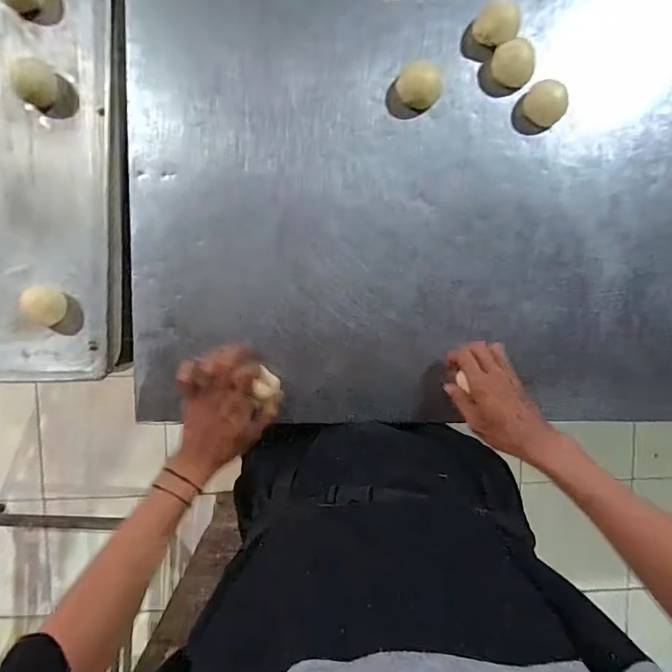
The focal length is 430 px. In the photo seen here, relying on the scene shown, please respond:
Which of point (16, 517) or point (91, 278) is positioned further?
point (16, 517)

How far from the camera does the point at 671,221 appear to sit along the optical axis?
0.566 meters

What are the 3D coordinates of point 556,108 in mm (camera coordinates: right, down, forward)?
(277, -286, 539)

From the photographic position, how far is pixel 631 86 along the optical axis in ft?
1.866

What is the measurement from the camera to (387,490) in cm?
41.9

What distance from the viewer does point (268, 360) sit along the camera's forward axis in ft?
1.804

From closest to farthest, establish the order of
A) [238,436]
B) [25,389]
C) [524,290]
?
[238,436], [524,290], [25,389]

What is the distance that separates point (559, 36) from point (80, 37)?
61.4 cm

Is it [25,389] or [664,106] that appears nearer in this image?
[664,106]

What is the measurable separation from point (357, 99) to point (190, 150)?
21.9 cm

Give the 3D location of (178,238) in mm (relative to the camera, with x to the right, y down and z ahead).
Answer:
(-200, -124, 545)

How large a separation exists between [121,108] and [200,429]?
1.355 feet

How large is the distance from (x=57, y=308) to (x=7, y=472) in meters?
1.185

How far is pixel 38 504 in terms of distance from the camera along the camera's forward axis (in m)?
1.423

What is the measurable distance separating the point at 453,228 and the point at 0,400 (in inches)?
57.01

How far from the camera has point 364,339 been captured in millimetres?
563

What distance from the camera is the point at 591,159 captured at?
0.563 metres

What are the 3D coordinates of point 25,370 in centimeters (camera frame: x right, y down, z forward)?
(-41.1, 4.6, 56.8)

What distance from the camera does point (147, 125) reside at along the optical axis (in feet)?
1.767

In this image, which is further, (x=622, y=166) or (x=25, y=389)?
(x=25, y=389)

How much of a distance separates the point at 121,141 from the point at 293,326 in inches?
12.54

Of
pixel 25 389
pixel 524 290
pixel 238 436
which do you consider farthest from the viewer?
pixel 25 389

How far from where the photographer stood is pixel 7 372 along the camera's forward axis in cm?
56.8
